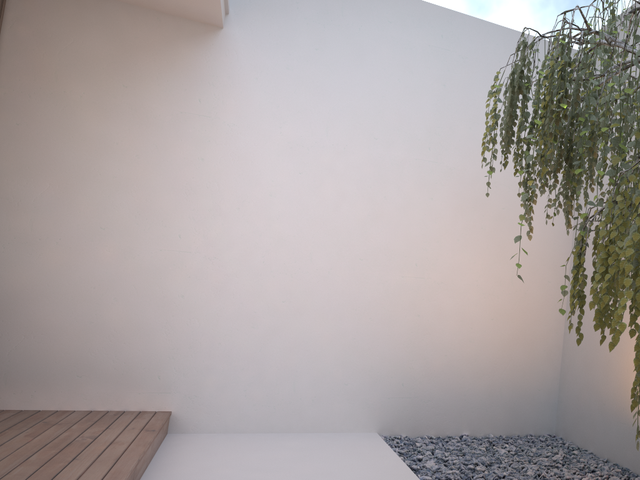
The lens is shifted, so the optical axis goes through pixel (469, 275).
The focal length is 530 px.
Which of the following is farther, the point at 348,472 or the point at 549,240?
the point at 549,240

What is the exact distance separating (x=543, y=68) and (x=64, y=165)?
284 cm

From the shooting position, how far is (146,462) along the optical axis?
2559 millimetres

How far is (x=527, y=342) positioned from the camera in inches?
166

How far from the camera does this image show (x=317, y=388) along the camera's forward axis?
3584 millimetres

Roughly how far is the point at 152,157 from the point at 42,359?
1312 millimetres

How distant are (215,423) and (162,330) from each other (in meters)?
0.67

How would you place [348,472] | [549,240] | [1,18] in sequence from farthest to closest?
[549,240]
[1,18]
[348,472]

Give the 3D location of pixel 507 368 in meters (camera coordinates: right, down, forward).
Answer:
(0.32, 0.73, 4.14)

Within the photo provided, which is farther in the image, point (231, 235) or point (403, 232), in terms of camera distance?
point (403, 232)

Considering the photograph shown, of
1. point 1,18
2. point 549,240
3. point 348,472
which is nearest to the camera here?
point 348,472

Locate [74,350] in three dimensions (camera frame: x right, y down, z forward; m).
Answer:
(-2.29, 0.44, 3.07)

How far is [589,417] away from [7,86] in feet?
13.9

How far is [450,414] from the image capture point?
395 cm

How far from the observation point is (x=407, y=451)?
3.43 m

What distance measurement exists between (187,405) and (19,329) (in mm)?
998

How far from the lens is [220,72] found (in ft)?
11.2

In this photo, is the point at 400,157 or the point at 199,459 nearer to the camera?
the point at 199,459

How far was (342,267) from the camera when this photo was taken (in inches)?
145

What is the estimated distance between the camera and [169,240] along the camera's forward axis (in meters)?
3.27

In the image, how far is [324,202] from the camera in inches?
143

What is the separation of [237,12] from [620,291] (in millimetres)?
3441

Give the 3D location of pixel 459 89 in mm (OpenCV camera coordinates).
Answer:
(-91, -1437, 4049)
